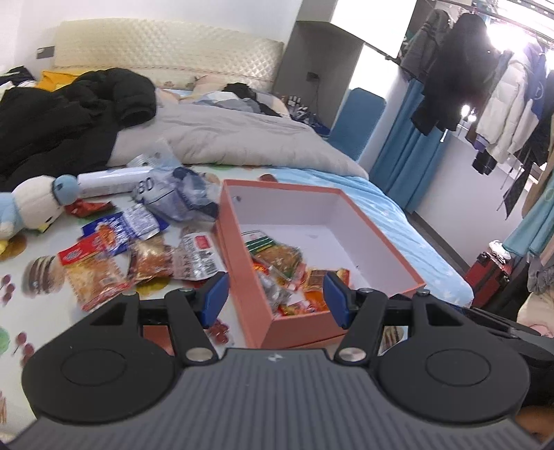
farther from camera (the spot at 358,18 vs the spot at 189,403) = spot at 358,18
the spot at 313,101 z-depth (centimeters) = 214.2
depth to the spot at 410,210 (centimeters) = 230.9
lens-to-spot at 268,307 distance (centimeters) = 29.5
